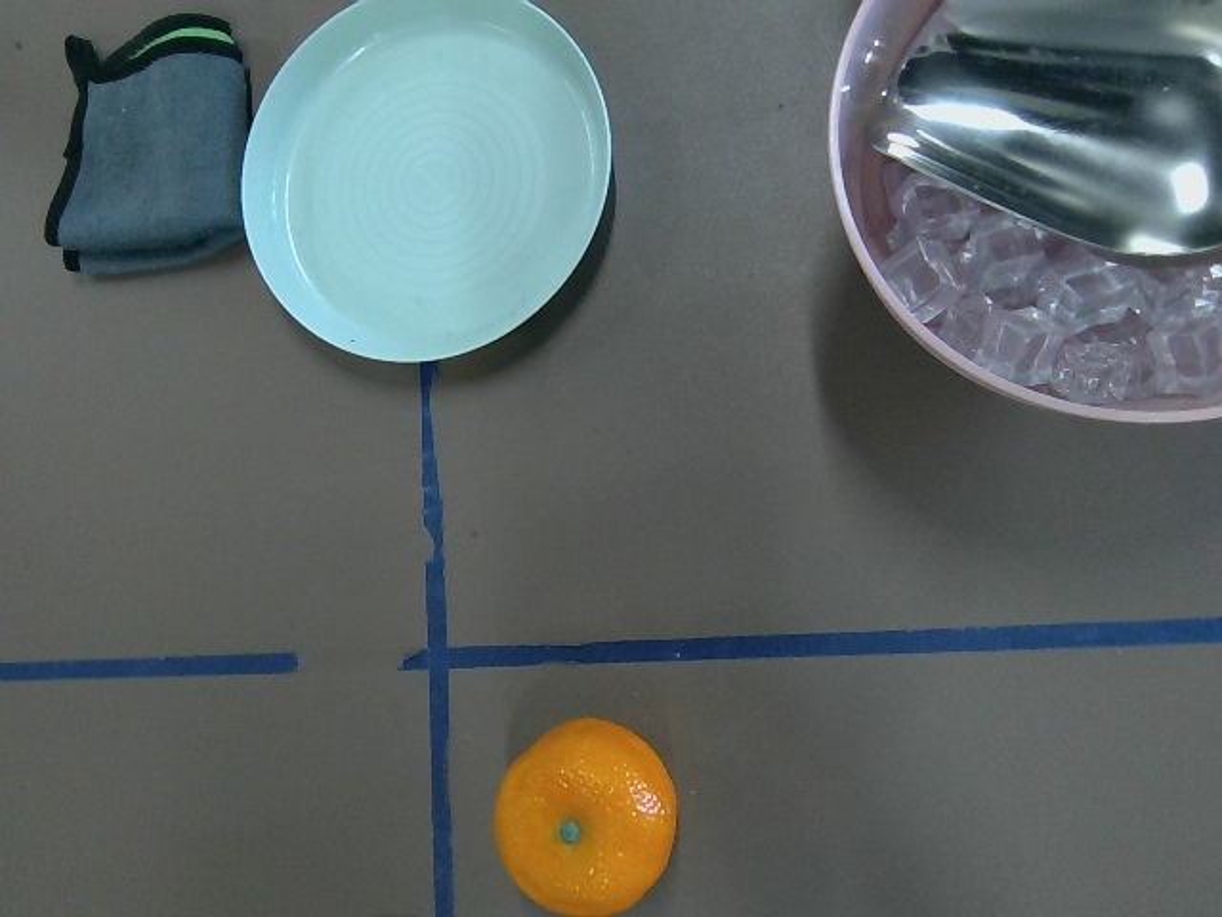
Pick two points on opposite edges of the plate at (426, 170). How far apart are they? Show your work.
Real size: about 18.4 cm
Edges: (243, 181), (608, 181)
Size in the image = 608 - 243 = 365 px
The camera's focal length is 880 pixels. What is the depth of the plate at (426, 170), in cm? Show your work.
Depth = focal length * real size / size in the image = 880 * 18.4 / 365 = 44.4 cm
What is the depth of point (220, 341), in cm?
45.4
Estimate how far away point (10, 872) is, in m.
0.45
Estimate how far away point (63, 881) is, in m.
0.44
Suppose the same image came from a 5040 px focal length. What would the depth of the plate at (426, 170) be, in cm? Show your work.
Depth = focal length * real size / size in the image = 5040 * 18.4 / 365 = 254.1 cm
